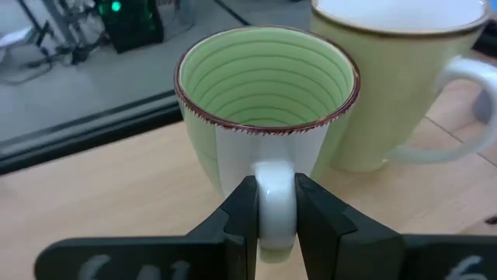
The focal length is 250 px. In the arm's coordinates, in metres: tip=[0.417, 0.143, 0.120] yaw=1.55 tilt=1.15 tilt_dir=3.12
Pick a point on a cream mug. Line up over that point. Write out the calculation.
Cream mug: at (406, 38)
Where the gripper would land: (274, 186)
Gap right in the picture: about 0.069 m
Gap up in the picture: about 0.063 m
Picture right, in the arm's axes = (cos(yaw), sin(yaw)) = (cos(1.55), sin(1.55)) = (0.021, 1.000)
Picture up, in the arm's axes = (-sin(yaw), cos(yaw)) = (-1.000, 0.021)
Move = gap right * picture right + gap up * picture up = 0.069 * (0.021, 1.000) + 0.063 * (-1.000, 0.021) = (-0.062, 0.070) m
Goal = tip + move = (0.417, 0.143) + (-0.062, 0.070) = (0.355, 0.213) m
Distance to move = sqrt((-0.062)^2 + 0.070^2) = 0.094 m
Lined up before moving (within 0.02 m)? 0.094 >= 0.02, so no
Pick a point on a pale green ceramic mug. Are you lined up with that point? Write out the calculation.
Pale green ceramic mug: at (266, 78)
Where the gripper would land: (274, 186)
Gap right in the picture: about -0.001 m
Gap up in the picture: about 0.079 m
Picture right, in the arm's axes = (cos(yaw), sin(yaw)) = (cos(1.55), sin(1.55)) = (0.021, 1.000)
Picture up, in the arm's axes = (-sin(yaw), cos(yaw)) = (-1.000, 0.021)
Move = gap right * picture right + gap up * picture up = -0.001 * (0.021, 1.000) + 0.079 * (-1.000, 0.021) = (-0.079, 0.001) m
Goal = tip + move = (0.417, 0.143) + (-0.079, 0.001) = (0.338, 0.144) m
Distance to move = sqrt((-0.079)^2 + 0.001^2) = 0.079 m
Lined up (within 0.02 m)? 0.079 >= 0.02, so no
